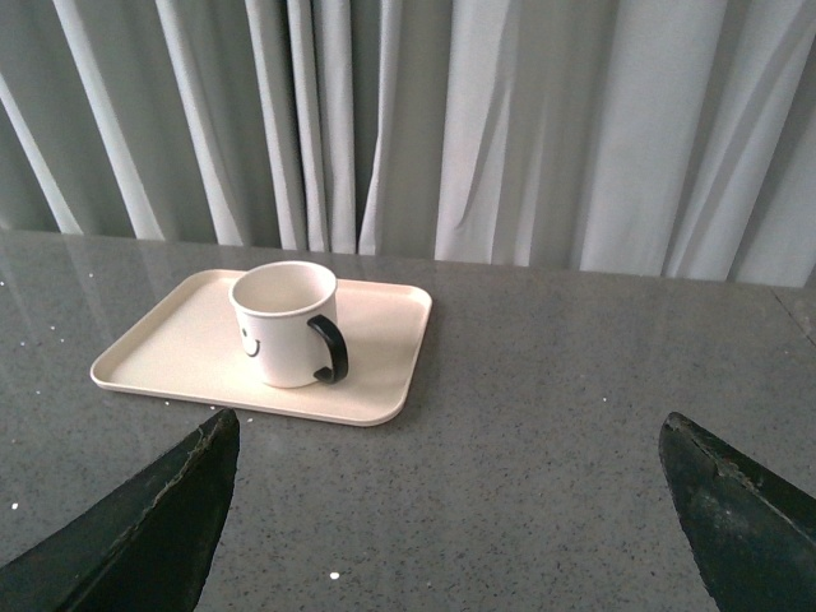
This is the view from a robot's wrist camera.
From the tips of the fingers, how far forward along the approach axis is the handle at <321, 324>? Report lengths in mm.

The remaining forward travel before the fingers are even with the handle at <321, 324> is 287 millimetres.

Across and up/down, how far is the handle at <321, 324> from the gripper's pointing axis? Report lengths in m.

The sideways and vertical offset from the gripper's axis to the handle at <321, 324> is 0.081 metres to the left and 0.152 metres down.

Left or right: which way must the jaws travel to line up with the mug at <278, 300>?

Aligning the TCP with the mug at <278, 300> requires a shift to the left.

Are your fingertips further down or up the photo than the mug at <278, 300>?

In the photo, the fingertips appear further down.

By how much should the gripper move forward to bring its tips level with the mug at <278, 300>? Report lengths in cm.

The fingertips would come level with the mug at <278, 300> after a forward move of 35.5 centimetres.

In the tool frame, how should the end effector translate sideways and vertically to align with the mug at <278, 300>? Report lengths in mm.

Aligning the claw with the mug at <278, 300> in the gripper's own frame takes 135 millimetres to the left and 167 millimetres down.

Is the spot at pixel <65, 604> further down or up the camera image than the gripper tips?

In the camera image, the spot at pixel <65, 604> appears further down.

